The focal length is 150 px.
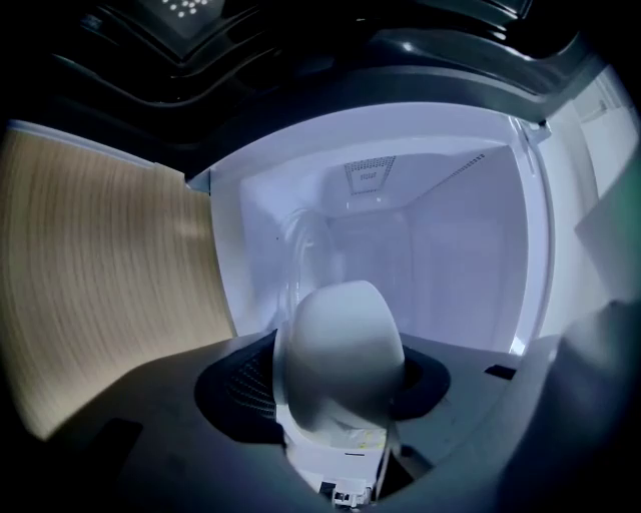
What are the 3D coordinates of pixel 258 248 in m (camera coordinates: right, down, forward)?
(-0.047, -0.005, 0.108)

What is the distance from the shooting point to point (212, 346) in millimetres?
66

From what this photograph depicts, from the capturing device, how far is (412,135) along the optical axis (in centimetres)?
5.8

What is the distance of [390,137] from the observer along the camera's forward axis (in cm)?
6.2

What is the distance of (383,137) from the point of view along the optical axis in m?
0.06

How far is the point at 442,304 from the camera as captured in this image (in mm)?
195

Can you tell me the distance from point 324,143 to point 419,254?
26.3 cm

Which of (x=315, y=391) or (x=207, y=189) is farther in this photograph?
(x=207, y=189)

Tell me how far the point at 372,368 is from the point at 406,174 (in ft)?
0.64

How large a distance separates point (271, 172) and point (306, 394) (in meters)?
0.12

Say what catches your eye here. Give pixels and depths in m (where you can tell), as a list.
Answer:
- pale bowl (341,331): 0.075 m
- glass turntable (301,257)

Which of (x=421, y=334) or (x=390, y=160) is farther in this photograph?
(x=421, y=334)

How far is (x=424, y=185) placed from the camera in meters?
0.17

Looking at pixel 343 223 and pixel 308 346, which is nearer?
pixel 308 346

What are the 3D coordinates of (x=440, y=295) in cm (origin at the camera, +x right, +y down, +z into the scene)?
(18.6, 6.3, 20.0)

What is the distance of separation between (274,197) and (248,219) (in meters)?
0.03

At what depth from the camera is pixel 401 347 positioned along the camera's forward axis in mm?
68

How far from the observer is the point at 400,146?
6.6cm
